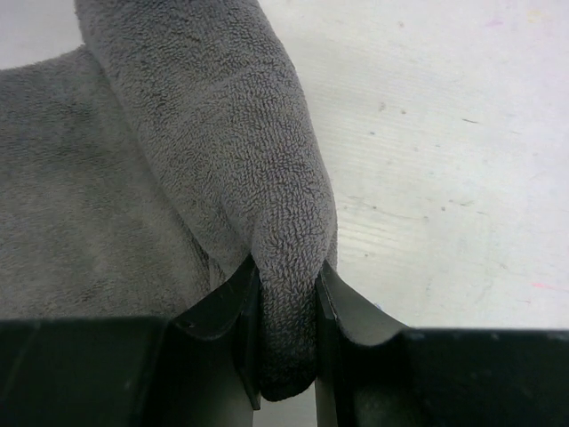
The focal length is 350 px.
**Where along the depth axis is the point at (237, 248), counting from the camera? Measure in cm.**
15 centimetres.

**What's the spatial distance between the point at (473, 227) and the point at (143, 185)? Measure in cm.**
20 centimetres.

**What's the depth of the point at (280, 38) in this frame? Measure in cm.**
22 centimetres.

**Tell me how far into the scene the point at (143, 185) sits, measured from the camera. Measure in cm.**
19 centimetres.

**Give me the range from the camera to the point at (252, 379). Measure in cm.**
10 centimetres.

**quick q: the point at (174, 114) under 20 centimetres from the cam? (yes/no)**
Yes.

